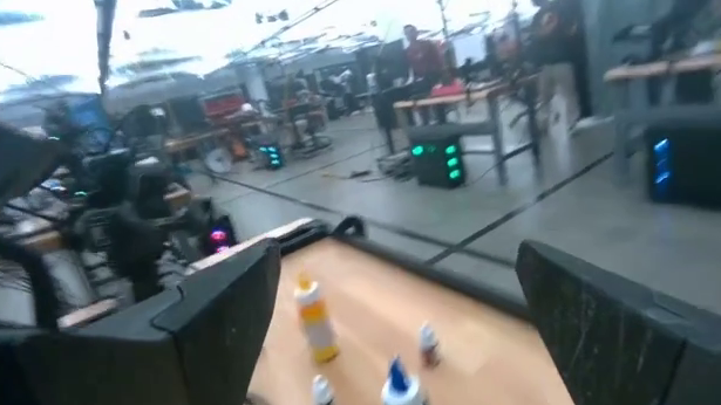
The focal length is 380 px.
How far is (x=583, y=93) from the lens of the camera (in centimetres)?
397.7

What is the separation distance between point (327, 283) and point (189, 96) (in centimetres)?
481.8

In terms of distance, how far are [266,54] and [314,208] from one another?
238.6 centimetres

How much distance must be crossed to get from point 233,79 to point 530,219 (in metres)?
3.918

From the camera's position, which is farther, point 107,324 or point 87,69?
point 87,69

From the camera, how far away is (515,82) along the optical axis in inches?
135.50

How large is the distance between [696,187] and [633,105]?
660 millimetres

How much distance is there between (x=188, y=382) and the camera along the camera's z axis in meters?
0.068

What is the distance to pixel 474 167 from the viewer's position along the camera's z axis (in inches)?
156.28

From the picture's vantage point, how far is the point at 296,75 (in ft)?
16.211

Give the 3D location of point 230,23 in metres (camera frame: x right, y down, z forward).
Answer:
(-1.598, -2.198, 4.633)

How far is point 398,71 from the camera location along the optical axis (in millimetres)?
4345

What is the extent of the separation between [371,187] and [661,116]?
101.77 inches

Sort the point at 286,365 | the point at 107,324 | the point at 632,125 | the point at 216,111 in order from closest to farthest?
the point at 107,324, the point at 286,365, the point at 632,125, the point at 216,111

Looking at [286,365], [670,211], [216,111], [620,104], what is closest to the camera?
[286,365]

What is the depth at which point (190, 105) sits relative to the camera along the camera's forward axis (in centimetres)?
475.5

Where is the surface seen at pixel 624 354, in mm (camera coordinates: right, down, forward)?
(48, 28, 69)

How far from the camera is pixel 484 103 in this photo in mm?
3412

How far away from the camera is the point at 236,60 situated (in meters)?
4.762

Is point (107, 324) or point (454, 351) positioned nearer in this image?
point (107, 324)

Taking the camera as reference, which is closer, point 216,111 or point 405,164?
point 405,164

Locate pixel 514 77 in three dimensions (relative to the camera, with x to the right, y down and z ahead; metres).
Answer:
(1.437, -1.167, 3.538)

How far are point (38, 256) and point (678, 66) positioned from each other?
2820 millimetres
